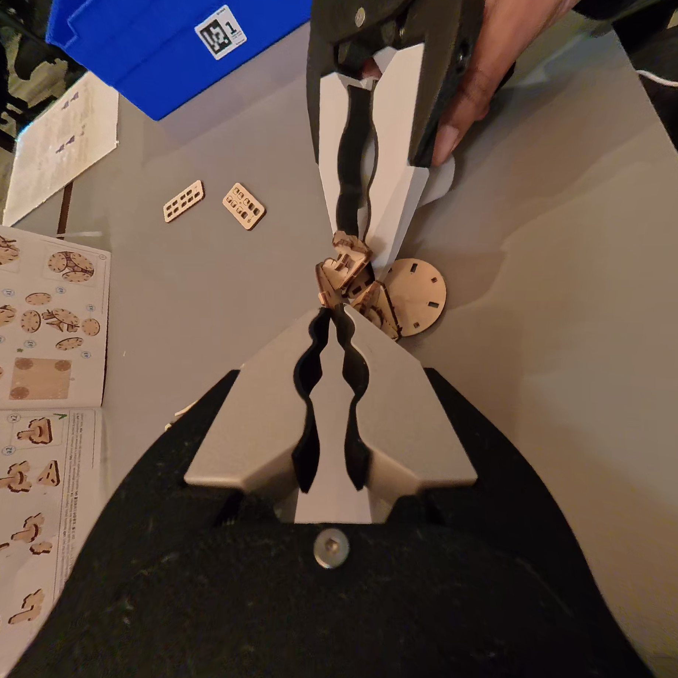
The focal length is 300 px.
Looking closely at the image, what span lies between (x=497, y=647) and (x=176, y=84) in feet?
1.586

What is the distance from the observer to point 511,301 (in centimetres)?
17.4

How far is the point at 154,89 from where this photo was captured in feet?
1.111

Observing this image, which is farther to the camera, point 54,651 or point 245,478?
point 245,478

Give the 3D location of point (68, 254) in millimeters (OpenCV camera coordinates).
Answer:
(-290, -90, 320)

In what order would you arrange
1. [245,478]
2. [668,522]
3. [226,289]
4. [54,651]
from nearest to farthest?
[54,651] < [245,478] < [668,522] < [226,289]

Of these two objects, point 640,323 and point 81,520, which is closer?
point 640,323

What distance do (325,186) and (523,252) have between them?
0.123 meters

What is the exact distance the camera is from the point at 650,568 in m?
0.128

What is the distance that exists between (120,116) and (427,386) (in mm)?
563

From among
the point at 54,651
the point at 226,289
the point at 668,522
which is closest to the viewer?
the point at 54,651

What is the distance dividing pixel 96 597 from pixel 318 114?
0.679 ft

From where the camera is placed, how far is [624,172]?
0.548ft

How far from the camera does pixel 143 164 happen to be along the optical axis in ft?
1.201

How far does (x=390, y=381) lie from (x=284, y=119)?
30.0cm

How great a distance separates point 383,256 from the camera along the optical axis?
167 mm

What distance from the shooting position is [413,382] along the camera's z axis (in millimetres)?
92

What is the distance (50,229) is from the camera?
42.4 centimetres

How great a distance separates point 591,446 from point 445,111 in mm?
176

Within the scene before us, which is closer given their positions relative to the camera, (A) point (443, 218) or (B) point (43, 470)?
(A) point (443, 218)

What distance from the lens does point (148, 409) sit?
268 mm

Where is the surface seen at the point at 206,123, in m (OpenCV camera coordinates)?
(-0.145, -0.237, 0.333)

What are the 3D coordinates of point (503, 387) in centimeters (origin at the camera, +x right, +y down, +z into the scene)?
(9.1, 2.7, 16.5)
